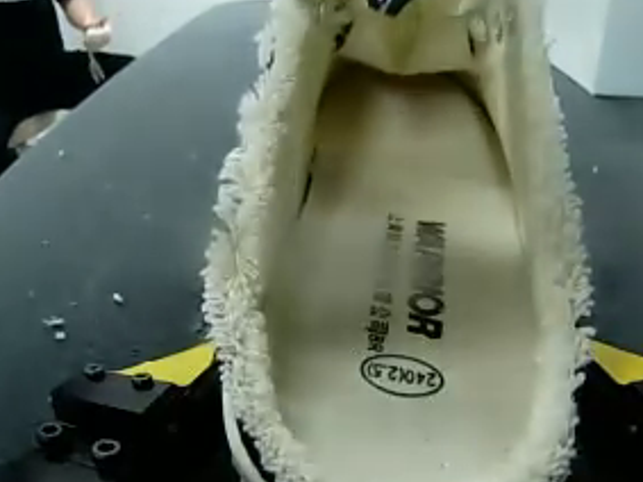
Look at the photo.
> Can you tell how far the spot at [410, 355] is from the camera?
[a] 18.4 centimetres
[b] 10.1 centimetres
b
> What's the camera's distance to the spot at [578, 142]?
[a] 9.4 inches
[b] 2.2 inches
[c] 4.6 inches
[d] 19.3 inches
a
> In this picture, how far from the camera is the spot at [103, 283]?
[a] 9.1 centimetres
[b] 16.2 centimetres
b
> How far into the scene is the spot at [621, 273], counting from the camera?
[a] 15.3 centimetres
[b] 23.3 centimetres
a
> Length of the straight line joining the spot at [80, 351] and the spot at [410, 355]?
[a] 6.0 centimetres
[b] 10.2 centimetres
b
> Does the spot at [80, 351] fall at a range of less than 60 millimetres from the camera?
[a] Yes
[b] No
b
